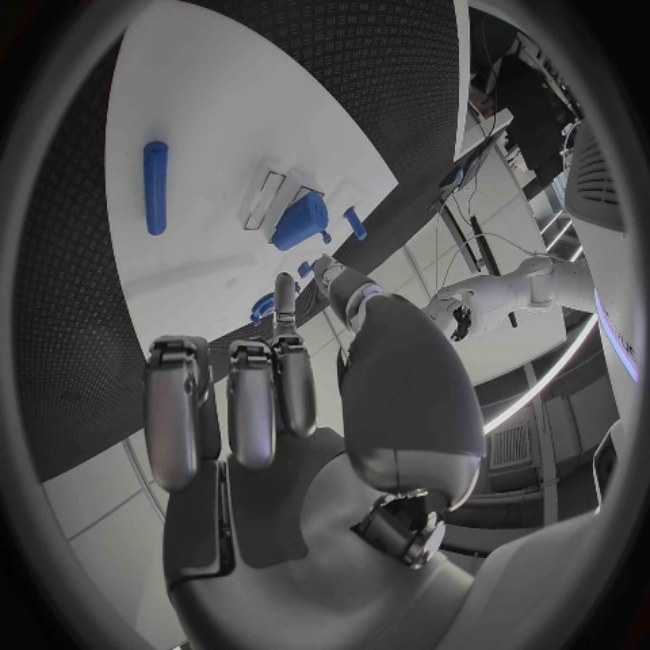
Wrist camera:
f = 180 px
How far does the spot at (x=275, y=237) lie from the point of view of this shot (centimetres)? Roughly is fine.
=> 19 centimetres
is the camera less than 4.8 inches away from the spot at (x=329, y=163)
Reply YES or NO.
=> NO
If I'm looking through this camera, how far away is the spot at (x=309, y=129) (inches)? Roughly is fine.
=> 5 inches
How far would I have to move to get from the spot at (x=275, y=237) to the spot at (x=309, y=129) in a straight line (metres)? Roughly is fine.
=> 0.10 metres
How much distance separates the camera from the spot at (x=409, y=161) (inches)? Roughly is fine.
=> 10 inches
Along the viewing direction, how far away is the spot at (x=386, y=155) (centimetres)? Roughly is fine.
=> 21 centimetres
